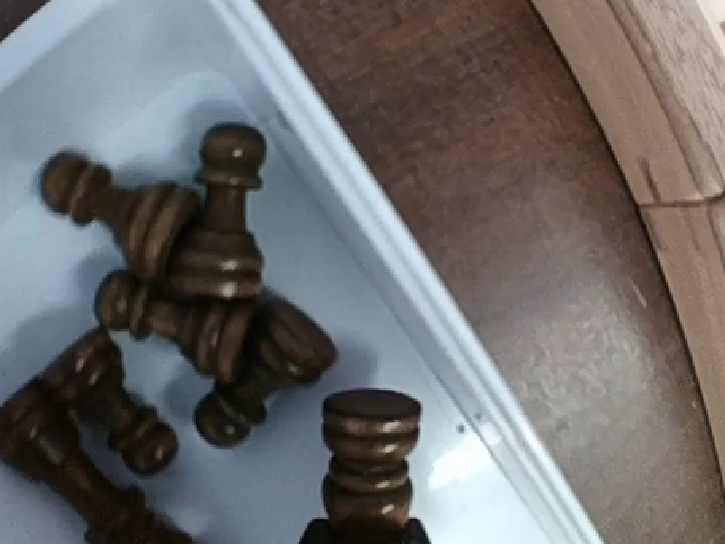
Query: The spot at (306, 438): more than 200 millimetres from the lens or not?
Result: No
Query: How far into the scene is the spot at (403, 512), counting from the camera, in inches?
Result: Approx. 3.2 inches
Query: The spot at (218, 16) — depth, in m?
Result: Approx. 0.055 metres
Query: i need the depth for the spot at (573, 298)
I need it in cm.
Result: Approx. 10.8 centimetres
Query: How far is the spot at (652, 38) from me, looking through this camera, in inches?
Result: Approx. 3.1 inches
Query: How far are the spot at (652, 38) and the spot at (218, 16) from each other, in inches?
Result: Approx. 2.8 inches
